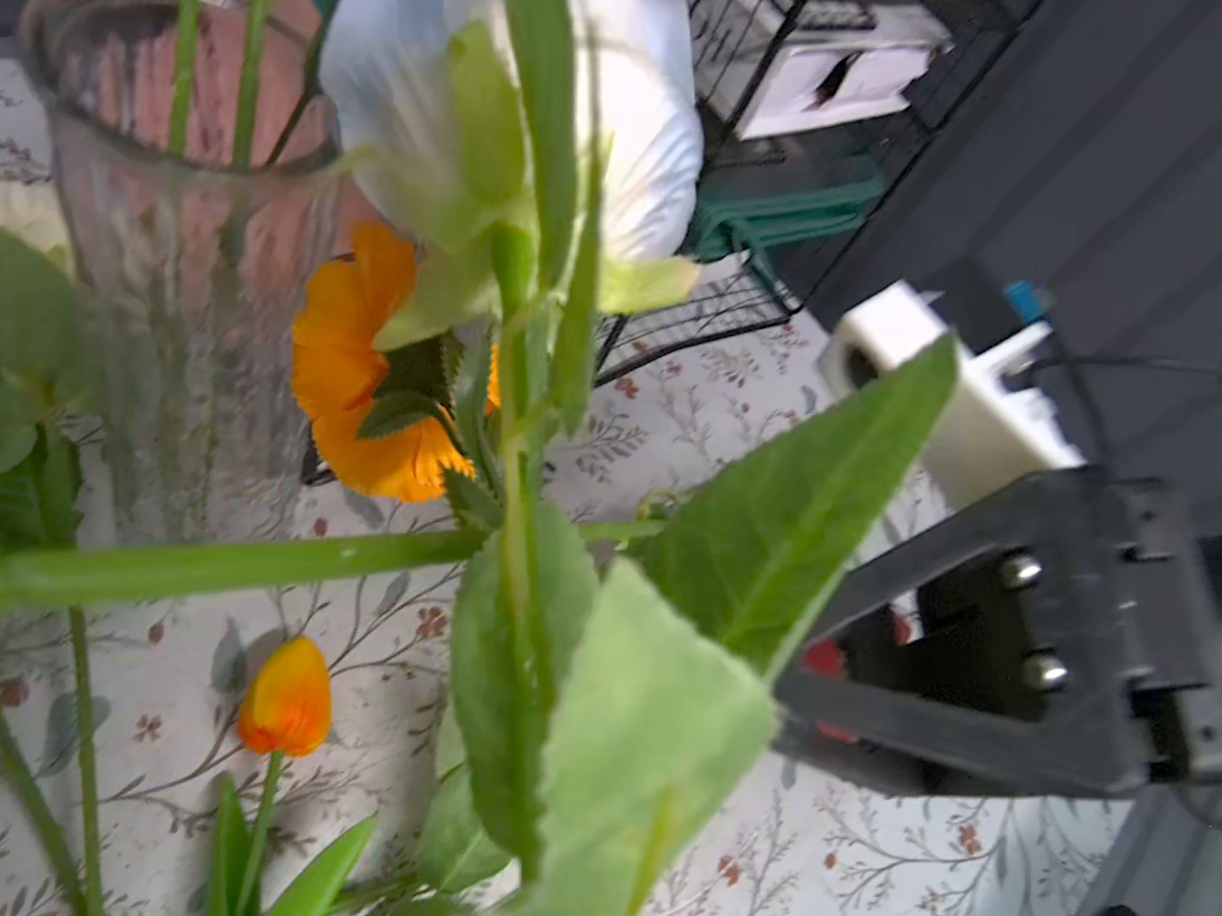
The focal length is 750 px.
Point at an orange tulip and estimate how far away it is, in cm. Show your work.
Pixel: (282, 722)
Edges: (244, 696), (330, 696)
Apparent span = 330 - 244 = 86 px
True span ≈ 3.2 cm
Depth = focal length * true span / apparent span = 750 * 3.2 / 86 = 27.9 cm
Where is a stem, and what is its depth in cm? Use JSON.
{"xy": [82, 653], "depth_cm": 29.0}
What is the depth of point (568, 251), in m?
0.11
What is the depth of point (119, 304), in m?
0.20
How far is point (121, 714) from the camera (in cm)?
29.1
